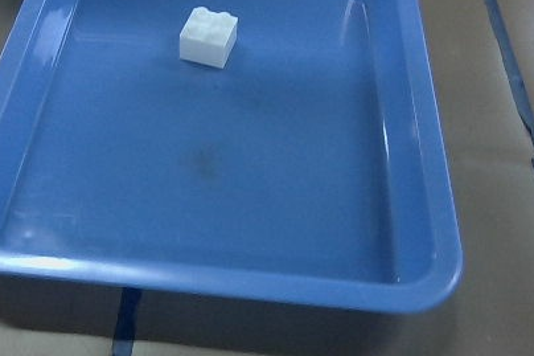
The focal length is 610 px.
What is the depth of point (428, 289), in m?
0.285
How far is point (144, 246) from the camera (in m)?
0.334
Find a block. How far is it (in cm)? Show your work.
Location: (208, 35)
Endpoints: (181, 30), (235, 43)
Size in pixels = sqrt((235 - 181)^2 + (43 - 30)^2) = 56 px
True size: about 3.8 cm
Distance = focal length * true size / size in pixels = 610 * 3.8 / 56 = 41.4 cm
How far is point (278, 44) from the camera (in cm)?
44.0
